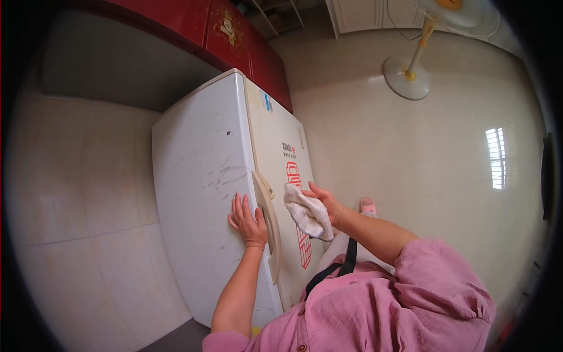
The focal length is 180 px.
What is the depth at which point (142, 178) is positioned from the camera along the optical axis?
67.8 cm

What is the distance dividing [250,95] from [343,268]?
59.8 cm

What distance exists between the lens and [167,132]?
63.0 cm

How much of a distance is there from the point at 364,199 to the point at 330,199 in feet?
2.64

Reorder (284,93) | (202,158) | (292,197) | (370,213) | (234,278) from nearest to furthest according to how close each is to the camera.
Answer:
(234,278) → (292,197) → (202,158) → (370,213) → (284,93)

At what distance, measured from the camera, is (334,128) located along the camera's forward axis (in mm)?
1223

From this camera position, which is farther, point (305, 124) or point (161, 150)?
point (305, 124)

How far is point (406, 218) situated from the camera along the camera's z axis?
1.01 metres

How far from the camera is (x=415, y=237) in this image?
0.869 feet

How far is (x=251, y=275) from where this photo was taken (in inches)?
14.50

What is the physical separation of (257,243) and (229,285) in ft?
0.44

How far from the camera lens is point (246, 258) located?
1.340 ft

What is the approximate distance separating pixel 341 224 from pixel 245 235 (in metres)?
0.25

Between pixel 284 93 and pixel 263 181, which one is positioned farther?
pixel 284 93

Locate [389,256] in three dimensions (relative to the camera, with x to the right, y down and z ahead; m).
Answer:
(0.221, 0.159, 0.291)

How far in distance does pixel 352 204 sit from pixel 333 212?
0.82m

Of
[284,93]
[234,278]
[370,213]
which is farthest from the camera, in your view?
[284,93]

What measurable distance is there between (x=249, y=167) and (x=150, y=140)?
62.4 centimetres

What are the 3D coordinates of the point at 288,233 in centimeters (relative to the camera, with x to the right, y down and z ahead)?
(3.5, 22.3, 70.0)

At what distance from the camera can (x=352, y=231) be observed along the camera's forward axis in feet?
1.22

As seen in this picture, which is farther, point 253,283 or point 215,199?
point 215,199

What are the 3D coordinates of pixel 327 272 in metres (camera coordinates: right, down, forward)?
(0.123, 0.244, 0.410)

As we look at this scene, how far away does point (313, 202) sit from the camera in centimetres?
41.8
